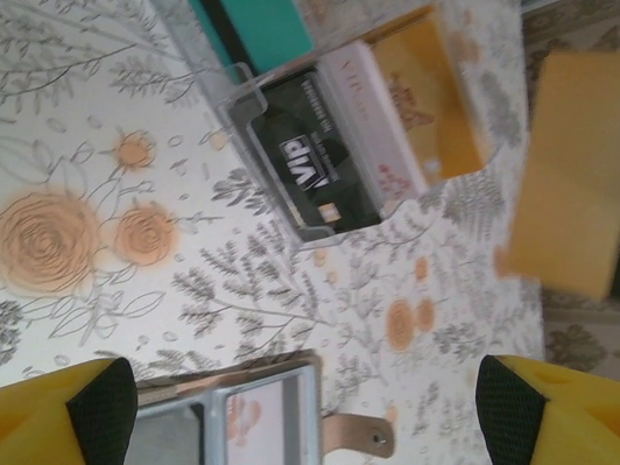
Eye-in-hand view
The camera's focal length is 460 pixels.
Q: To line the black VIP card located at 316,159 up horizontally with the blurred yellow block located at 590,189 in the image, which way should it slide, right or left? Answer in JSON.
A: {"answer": "right"}
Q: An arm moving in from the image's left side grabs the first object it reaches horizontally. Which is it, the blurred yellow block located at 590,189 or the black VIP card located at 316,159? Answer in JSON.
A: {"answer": "the black VIP card"}
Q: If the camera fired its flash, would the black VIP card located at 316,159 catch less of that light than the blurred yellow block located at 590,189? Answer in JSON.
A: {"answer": "yes"}
